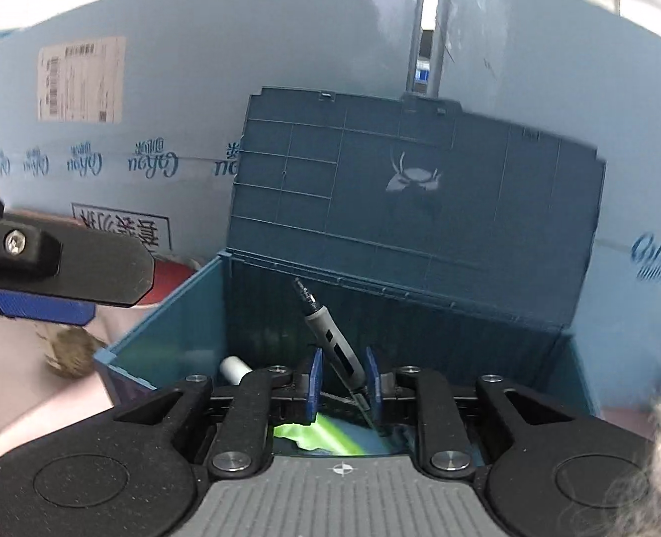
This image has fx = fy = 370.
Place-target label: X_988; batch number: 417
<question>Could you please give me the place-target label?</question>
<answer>X_988</answer>
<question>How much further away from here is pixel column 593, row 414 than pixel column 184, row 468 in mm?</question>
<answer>70 mm</answer>
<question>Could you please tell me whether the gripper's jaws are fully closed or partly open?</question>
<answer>Partly open</answer>
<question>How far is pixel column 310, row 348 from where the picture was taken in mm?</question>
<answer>223 mm</answer>
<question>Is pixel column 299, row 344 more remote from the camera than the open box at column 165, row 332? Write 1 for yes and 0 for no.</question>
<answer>1</answer>
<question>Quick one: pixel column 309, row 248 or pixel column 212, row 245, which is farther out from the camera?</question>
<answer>pixel column 212, row 245</answer>
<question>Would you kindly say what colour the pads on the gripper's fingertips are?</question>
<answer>Blue</answer>
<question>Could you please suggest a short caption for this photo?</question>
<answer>Gripper working over an open container</answer>
